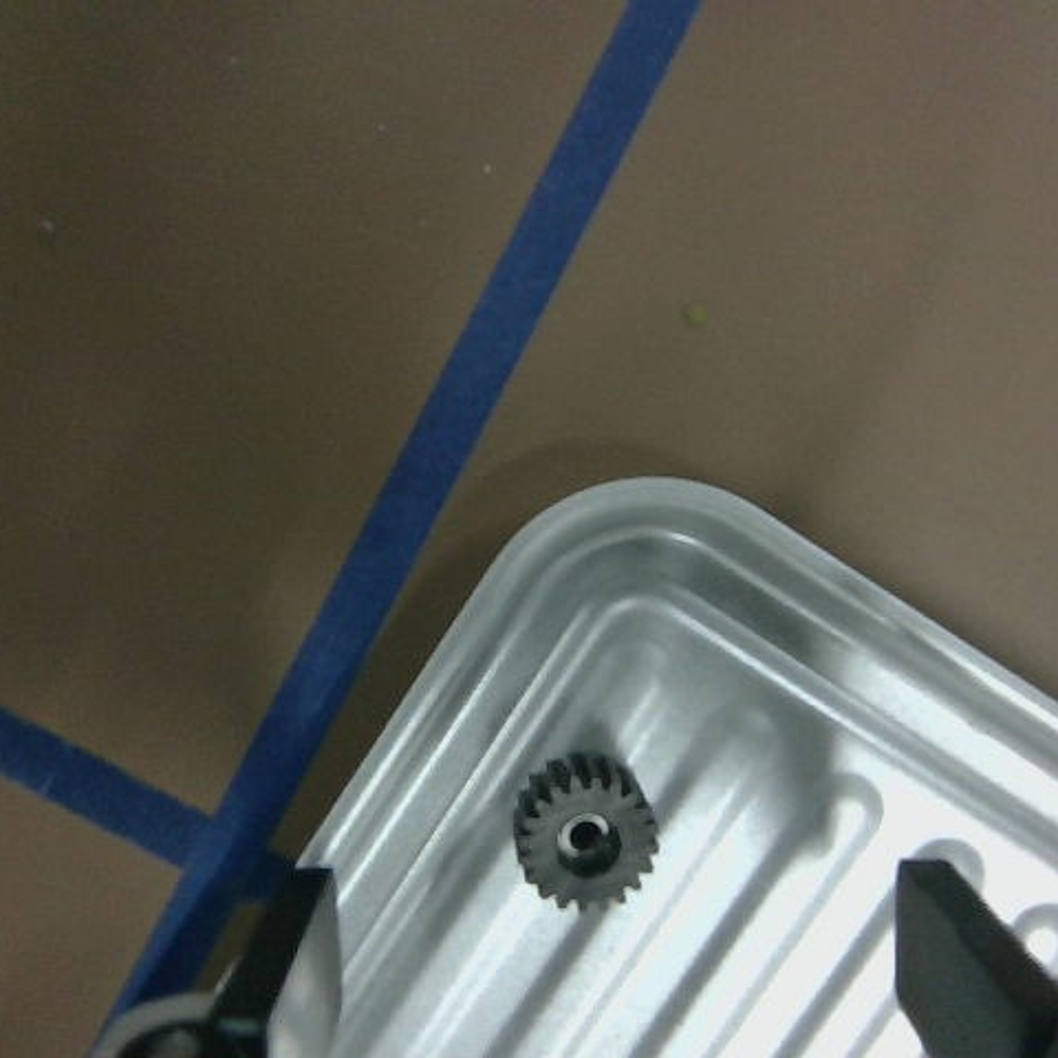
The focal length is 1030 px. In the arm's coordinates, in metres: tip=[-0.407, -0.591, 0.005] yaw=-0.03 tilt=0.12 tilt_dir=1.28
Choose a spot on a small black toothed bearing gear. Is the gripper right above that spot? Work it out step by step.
Small black toothed bearing gear: at (583, 821)
Spot straight below the gripper: (607, 884)
Offset right in the image: about -0.003 m
Offset up in the image: about 0.010 m
Image right, in the arm's axes = (cos(yaw), sin(yaw)) = (cos(-0.03), sin(-0.03)) = (1.000, -0.030)
Image up, in the arm's axes = (-sin(yaw), cos(yaw)) = (0.030, 1.000)
Move = offset right * image right + offset up * image up = -0.003 * (1.000, -0.030) + 0.010 * (0.030, 1.000) = (-0.003, 0.010) m
Goal = tip + move = (-0.407, -0.591) + (-0.003, 0.010) = (-0.410, -0.581) m
Length of the move = sqrt((-0.003)^2 + 0.010^2) = 0.010 m
Lined up (within 0.02 m)? 0.010 < 0.02, so yes
